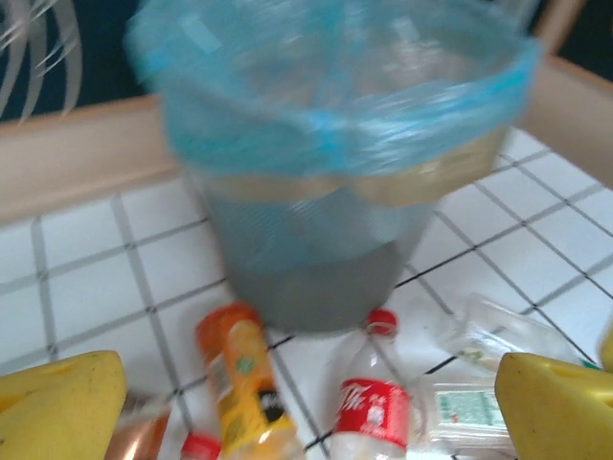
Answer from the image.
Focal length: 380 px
please estimate depth for the point at (x=133, y=442)
A rough figure will do. Don't use digits.
twenty-eight centimetres

So how far away from us is the point at (x=322, y=369) in this picture? A rough figure will do. Don't use digits.
thirty-nine centimetres

need distance the point at (x=50, y=119) to the point at (x=513, y=391)
A rough figure will do. Don't use digits.
fifty-five centimetres

Estimate how far the point at (x=49, y=159) lies from the point at (x=13, y=323) in the physical scene. A rough figure will do. Don't use digits.
twenty-one centimetres

Depth estimate for the point at (x=49, y=159), please. A rough figure will do. Don't use digits.
forty-nine centimetres

